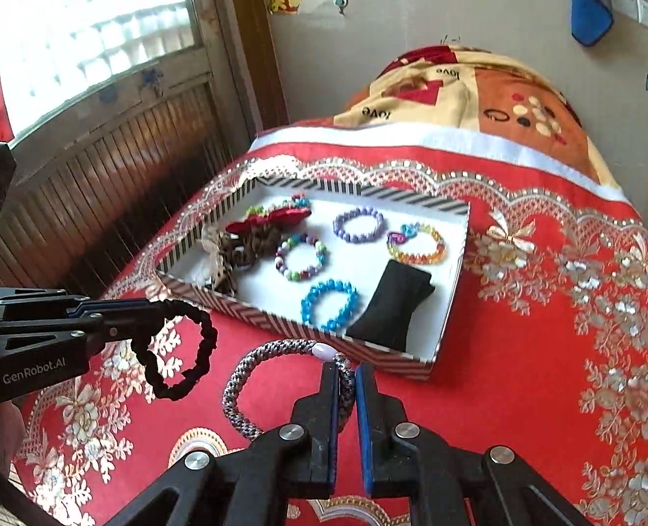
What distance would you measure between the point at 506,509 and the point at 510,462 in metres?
0.017

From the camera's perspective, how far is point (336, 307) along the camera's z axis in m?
0.295

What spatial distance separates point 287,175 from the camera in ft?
1.615

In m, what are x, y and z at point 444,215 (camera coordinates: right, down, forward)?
(0.151, -0.063, 0.362)

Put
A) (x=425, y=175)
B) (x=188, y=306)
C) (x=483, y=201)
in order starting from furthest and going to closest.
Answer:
(x=425, y=175)
(x=483, y=201)
(x=188, y=306)

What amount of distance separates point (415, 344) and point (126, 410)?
29.7 centimetres

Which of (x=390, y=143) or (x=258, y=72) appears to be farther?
(x=258, y=72)

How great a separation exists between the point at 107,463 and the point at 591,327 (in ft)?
1.695

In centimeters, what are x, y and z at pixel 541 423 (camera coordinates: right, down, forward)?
(17.5, 12.5, 17.2)

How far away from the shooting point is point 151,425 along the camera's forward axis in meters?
0.225

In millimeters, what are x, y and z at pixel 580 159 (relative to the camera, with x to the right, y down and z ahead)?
(442, -200, 369)

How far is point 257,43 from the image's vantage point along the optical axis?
2.209 ft

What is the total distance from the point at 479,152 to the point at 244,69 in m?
0.646

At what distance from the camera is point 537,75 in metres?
0.459

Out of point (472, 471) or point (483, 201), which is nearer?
point (472, 471)

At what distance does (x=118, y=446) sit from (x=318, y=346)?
0.256m

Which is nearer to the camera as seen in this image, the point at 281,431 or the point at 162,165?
the point at 281,431

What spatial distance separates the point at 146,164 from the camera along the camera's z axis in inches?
21.50

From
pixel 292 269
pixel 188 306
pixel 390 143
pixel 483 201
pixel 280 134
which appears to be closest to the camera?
pixel 188 306

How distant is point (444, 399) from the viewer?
0.209 meters

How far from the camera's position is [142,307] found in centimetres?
15.9

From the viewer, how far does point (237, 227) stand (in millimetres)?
373

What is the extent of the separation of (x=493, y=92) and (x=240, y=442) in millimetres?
708
